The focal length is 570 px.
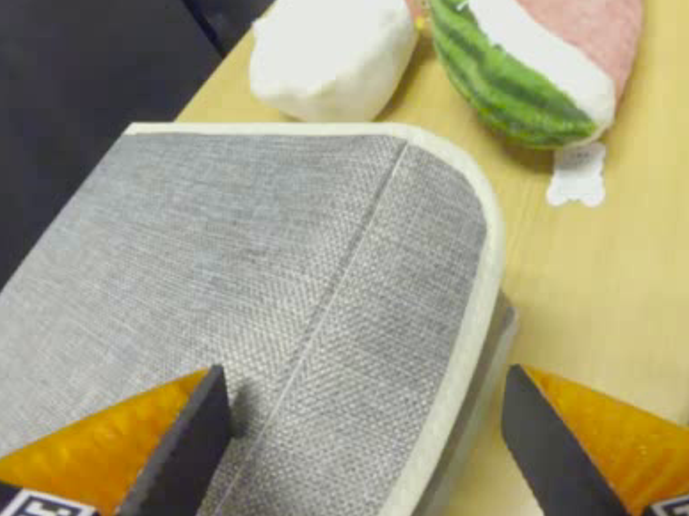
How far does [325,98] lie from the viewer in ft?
1.403

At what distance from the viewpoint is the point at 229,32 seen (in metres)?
0.933

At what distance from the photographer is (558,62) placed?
291 millimetres

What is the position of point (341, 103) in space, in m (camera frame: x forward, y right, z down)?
(0.435, -0.003, -0.138)

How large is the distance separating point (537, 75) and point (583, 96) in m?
0.030

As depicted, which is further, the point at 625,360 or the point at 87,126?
the point at 87,126

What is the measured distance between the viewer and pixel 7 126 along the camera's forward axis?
806 millimetres

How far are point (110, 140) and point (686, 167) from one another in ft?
2.971

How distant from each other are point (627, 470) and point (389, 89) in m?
0.411

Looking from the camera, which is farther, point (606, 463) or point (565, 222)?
point (565, 222)

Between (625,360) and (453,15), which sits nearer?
(625,360)

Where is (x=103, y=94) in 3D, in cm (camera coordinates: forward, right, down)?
(89.1, -42.2, -30.2)

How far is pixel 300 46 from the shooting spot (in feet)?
1.357

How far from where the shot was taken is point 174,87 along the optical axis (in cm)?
96.9

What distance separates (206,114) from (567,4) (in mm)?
429

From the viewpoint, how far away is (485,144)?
40.2cm

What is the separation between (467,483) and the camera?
0.277 m

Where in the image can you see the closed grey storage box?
[258, 318]
